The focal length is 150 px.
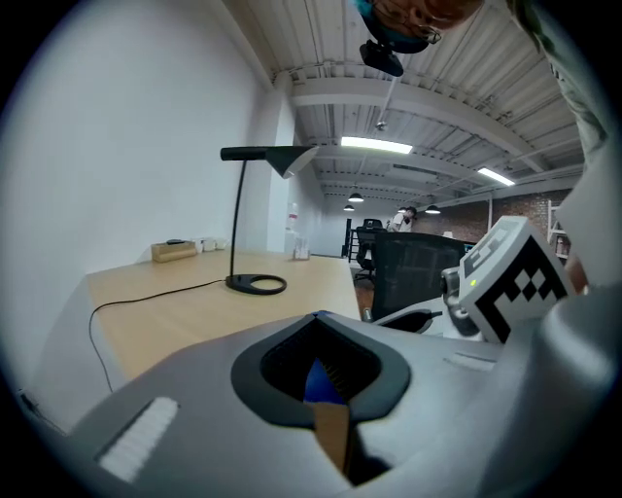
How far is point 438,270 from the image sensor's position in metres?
0.554

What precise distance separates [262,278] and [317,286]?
0.665 ft

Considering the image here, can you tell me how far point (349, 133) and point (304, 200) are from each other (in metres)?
1.904

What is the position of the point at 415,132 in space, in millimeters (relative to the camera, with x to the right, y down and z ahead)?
(2099, -2323, 2176)

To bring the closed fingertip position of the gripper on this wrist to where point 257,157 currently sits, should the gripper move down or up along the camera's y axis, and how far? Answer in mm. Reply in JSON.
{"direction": "up", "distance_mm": 336}

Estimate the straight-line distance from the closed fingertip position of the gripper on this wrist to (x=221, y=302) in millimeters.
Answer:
350

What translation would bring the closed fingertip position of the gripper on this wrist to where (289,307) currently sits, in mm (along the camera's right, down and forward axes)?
(-68, 106, 252)

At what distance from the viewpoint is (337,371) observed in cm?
7.9

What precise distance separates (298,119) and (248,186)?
209.1 centimetres

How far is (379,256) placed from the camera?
626 mm

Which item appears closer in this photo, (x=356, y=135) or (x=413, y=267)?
(x=413, y=267)

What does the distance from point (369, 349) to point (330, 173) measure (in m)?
5.338

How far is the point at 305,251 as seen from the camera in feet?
3.000

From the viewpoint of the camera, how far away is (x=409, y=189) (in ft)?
14.051

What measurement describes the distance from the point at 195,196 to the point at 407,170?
4.712m

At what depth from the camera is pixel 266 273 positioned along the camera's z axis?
60.1 centimetres

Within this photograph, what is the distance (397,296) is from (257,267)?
2.136 ft

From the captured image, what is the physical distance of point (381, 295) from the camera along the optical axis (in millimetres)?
574

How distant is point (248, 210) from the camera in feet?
4.654

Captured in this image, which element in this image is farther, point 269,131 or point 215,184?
point 269,131

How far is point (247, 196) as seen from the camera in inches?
55.38

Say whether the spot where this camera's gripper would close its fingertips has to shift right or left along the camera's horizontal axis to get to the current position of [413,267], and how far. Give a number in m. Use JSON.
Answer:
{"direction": "right", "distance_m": 0.448}

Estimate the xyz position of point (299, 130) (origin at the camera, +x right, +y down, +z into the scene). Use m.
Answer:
(-0.253, -2.343, 2.517)

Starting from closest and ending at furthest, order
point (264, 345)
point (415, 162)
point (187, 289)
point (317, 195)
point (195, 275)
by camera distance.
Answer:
point (264, 345)
point (187, 289)
point (195, 275)
point (415, 162)
point (317, 195)

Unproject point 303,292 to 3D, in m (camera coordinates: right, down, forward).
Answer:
(-0.028, 0.148, 0.461)

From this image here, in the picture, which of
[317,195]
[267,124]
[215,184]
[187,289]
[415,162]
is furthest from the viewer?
[317,195]

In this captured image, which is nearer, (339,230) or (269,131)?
(269,131)
